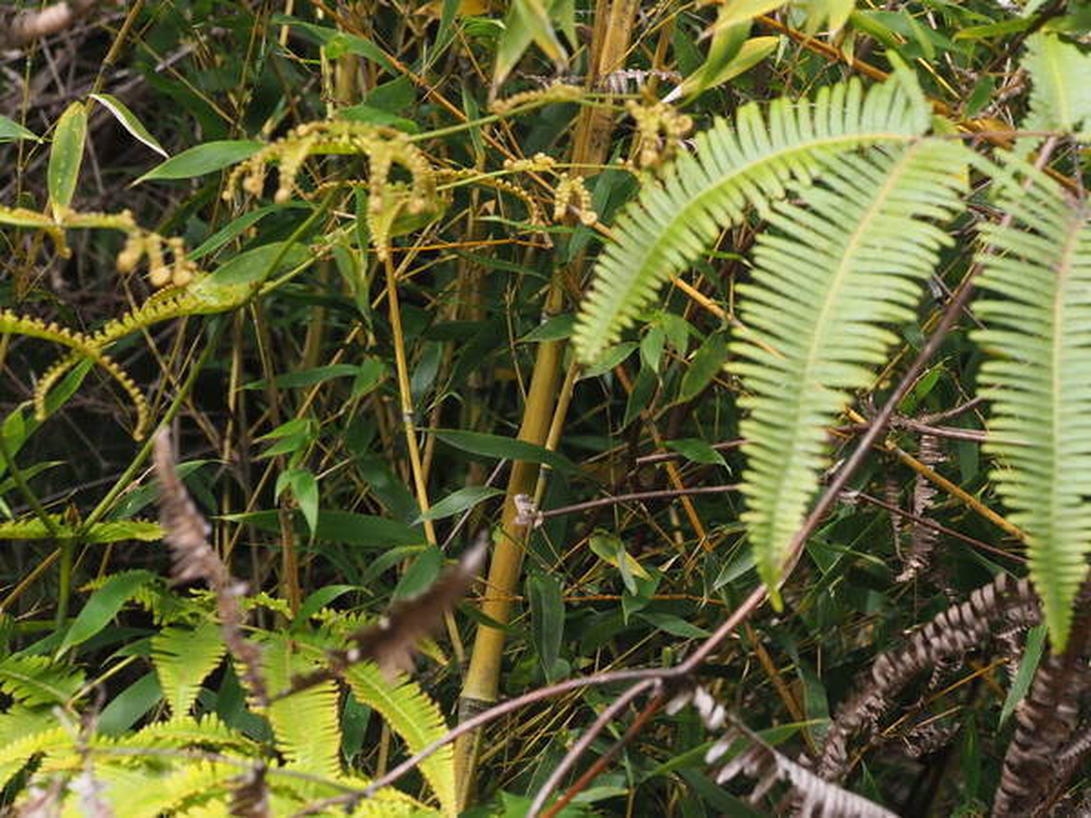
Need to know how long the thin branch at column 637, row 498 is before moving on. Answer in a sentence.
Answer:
The actual length of the thin branch at column 637, row 498 is close to 0.113 meters.
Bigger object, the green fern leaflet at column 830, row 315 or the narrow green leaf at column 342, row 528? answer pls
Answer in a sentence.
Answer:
Regardless of how they appear in the image, the bigger of the green fern leaflet at column 830, row 315 and the narrow green leaf at column 342, row 528 is the green fern leaflet.
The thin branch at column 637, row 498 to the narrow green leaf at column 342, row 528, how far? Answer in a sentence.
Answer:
The distance from the thin branch at column 637, row 498 to the narrow green leaf at column 342, row 528 is 0.173 meters.
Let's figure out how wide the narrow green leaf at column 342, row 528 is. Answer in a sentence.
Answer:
The true width of the narrow green leaf at column 342, row 528 is 0.018 meters.
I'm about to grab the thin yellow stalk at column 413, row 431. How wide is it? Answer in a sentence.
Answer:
Measured across, the thin yellow stalk at column 413, row 431 comes to 0.005 meters.
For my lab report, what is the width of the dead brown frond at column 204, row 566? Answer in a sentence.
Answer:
A gripper closing on the dead brown frond at column 204, row 566 needs an opening of about 0.020 meters.
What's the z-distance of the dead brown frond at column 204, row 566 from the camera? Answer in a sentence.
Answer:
Along the camera's viewing axis, the dead brown frond at column 204, row 566 is 0.871 meters out.
